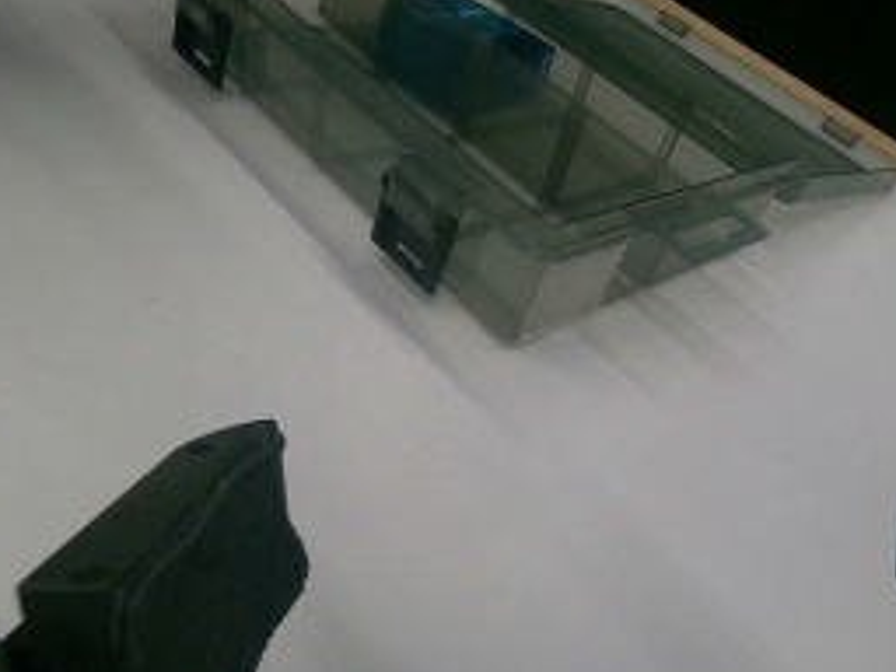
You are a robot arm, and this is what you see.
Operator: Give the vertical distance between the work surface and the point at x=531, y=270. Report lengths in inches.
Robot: about 1.1 inches
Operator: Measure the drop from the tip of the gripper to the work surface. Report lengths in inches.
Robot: about 2.2 inches
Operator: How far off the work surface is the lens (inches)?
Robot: about 5.4 inches
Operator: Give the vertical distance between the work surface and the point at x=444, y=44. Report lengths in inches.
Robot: about 1.1 inches
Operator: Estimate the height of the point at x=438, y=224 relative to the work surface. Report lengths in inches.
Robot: about 1.1 inches
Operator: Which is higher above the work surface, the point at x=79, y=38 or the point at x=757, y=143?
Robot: the point at x=757, y=143
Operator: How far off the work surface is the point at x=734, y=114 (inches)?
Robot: about 1.6 inches
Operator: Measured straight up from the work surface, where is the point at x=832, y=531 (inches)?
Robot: about 0.0 inches
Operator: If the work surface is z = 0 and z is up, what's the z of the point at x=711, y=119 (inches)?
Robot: about 1.4 inches
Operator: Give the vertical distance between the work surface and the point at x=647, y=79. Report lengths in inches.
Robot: about 1.3 inches
